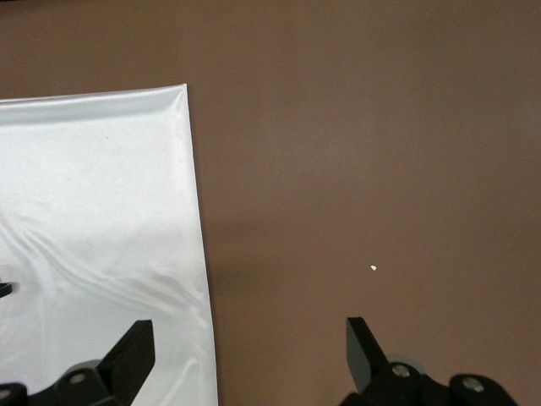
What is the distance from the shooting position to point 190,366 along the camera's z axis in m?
0.59

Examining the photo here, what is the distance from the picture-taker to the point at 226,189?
22.82 inches

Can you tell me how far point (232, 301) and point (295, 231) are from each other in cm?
17.2

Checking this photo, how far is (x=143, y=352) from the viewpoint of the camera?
0.14m

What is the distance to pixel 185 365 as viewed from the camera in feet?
1.95

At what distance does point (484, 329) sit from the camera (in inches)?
23.54

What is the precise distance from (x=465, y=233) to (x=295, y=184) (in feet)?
1.05

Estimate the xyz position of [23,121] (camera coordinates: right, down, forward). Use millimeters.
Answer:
(-438, -146, 568)

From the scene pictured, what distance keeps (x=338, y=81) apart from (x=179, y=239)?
39.5cm

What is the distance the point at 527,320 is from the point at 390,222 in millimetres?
315

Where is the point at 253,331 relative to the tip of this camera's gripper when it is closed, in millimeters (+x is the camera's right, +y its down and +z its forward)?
(-25, 173, 432)

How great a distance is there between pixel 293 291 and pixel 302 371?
6.02 inches

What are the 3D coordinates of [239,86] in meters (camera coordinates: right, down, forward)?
(-0.057, -0.205, 0.569)

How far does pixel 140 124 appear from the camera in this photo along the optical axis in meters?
0.57

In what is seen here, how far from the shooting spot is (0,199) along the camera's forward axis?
0.57m

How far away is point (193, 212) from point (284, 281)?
0.20 meters

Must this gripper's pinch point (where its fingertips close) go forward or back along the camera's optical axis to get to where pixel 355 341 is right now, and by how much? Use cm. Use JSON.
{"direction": "back", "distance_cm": 3.0}

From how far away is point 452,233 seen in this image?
58.7cm

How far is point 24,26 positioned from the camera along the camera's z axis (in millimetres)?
560

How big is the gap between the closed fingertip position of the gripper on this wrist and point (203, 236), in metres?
0.43

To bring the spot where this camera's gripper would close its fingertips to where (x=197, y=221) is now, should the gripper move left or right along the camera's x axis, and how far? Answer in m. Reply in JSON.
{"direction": "left", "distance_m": 0.122}

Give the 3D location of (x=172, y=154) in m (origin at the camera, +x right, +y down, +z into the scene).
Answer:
(-0.177, -0.088, 0.574)
